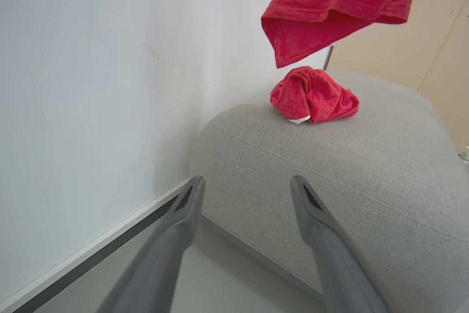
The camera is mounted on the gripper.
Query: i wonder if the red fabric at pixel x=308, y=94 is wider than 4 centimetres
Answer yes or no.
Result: Yes
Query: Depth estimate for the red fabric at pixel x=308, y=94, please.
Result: 41.5 centimetres
